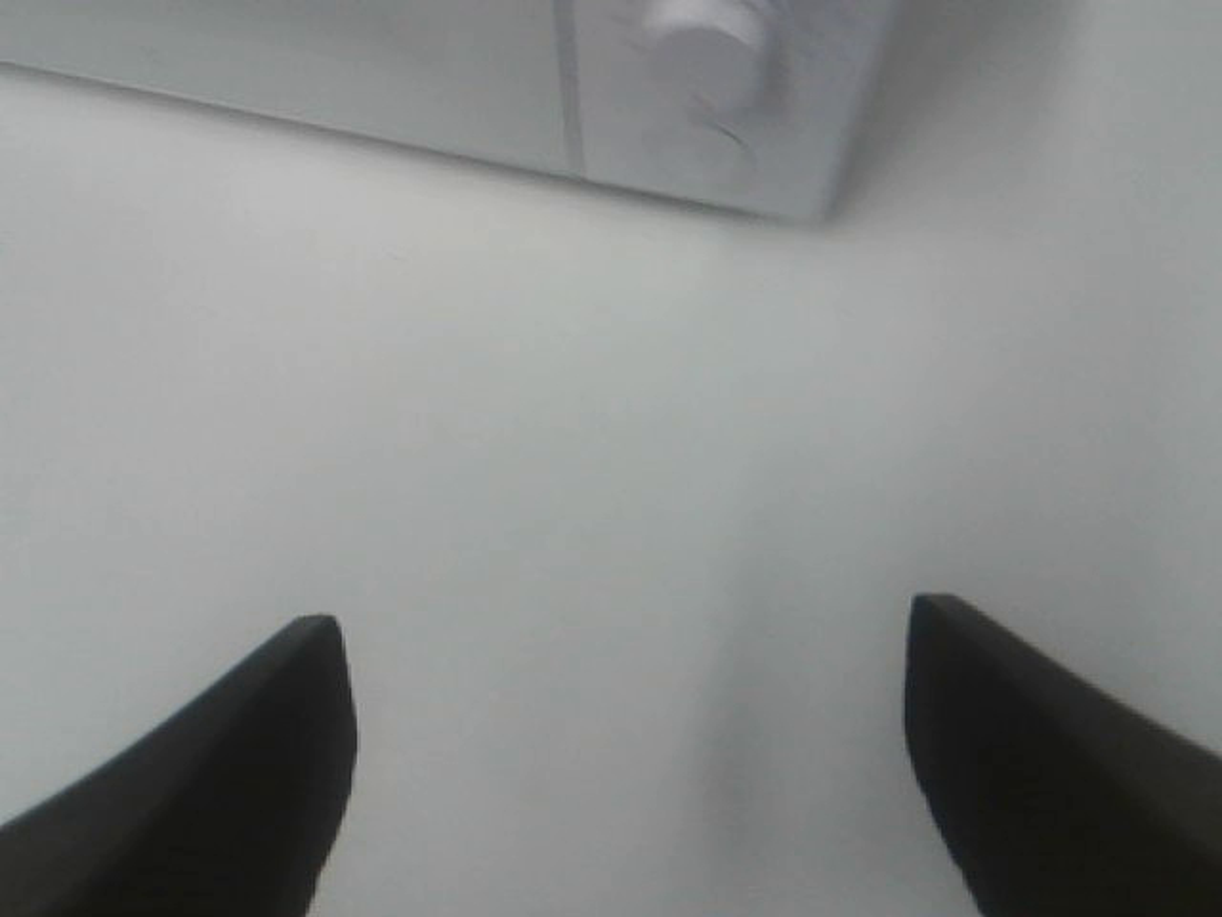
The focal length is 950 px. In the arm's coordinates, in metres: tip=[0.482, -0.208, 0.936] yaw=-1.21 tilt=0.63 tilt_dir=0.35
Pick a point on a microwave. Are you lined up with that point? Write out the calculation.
Microwave: pixel (722, 104)
Spot straight below the gripper: (588, 682)
Offset right in the image ≈ 0.038 m
Offset up in the image ≈ 0.168 m
Image right, in the arm's axes = (cos(yaw), sin(yaw)) = (cos(-1.21), sin(-1.21)) = (0.353, -0.936)
Image up, in the arm's axes = (-sin(yaw), cos(yaw)) = (0.936, 0.353)
Move = offset right × image right + offset up × image up = 0.038 × (0.353, -0.936) + 0.168 × (0.936, 0.353) = (0.171, 0.024) m
Target = tip + move = (0.482, -0.208) + (0.171, 0.024) = (0.653, -0.184) m
Length of the move = √(0.171² + 0.024²) = 0.173 m
Lined up (within 0.02 m)? 0.173 ≥ 0.02, so no
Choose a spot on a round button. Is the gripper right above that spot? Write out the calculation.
Round button: pixel (711, 46)
Spot straight below the gripper: (588, 682)
Offset right in the image ≈ 0.031 m
Offset up in the image ≈ 0.172 m
Image right, in the arm's axes = (cos(yaw), sin(yaw)) = (cos(-1.21), sin(-1.21)) = (0.353, -0.936)
Image up, in the arm's axes = (-sin(yaw), cos(yaw)) = (0.936, 0.353)
Move = offset right × image right + offset up × image up = 0.031 × (0.353, -0.936) + 0.172 × (0.936, 0.353) = (0.172, 0.032) m
Target = tip + move = (0.482, -0.208) + (0.172, 0.032) = (0.654, -0.176) m
Length of the move = √(0.172² + 0.032²) = 0.175 m
Lined up (within 0.02 m)? 0.175 ≥ 0.02, so no
